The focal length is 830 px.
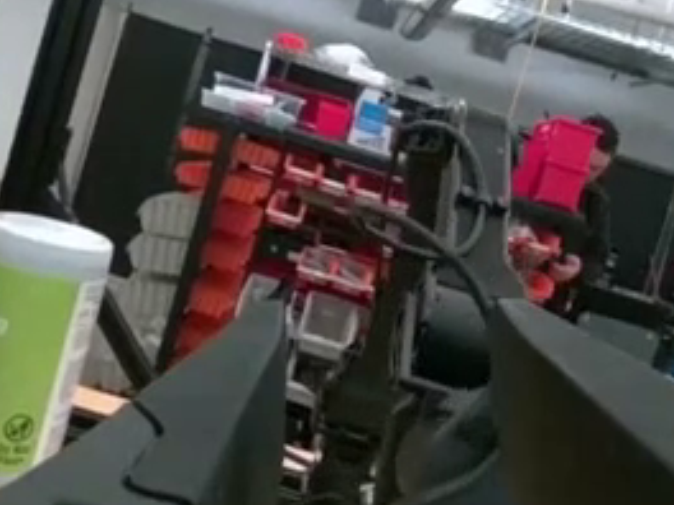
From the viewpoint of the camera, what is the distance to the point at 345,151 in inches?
95.98

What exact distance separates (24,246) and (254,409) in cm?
60.4

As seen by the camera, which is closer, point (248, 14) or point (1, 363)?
point (1, 363)

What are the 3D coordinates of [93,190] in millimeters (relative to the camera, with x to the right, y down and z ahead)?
(-1387, -358, 4614)

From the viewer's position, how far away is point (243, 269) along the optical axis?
8.736 ft

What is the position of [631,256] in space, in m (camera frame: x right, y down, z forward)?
(1.762, 0.015, 5.014)

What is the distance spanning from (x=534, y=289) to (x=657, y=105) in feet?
11.021

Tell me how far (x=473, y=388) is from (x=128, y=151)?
4.358 meters

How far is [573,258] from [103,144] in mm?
3054

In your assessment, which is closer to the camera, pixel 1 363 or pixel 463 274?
pixel 463 274

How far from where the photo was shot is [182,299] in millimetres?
2752

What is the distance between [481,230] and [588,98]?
16.691ft

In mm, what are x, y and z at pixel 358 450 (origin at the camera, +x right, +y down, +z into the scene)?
(19, 186, 797)

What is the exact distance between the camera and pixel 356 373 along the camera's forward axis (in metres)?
0.749

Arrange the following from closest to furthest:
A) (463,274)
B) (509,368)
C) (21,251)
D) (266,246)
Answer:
(509,368)
(463,274)
(21,251)
(266,246)

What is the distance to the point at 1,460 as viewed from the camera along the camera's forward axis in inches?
25.75

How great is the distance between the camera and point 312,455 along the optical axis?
2.841 ft

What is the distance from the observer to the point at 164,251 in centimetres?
280.3

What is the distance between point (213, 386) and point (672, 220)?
208.11 inches

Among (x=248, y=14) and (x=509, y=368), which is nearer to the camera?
(x=509, y=368)

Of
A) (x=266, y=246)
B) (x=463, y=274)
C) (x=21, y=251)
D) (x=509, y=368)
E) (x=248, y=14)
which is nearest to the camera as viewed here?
(x=509, y=368)

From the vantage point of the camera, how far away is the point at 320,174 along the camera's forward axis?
2.501m

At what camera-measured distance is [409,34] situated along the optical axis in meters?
5.202
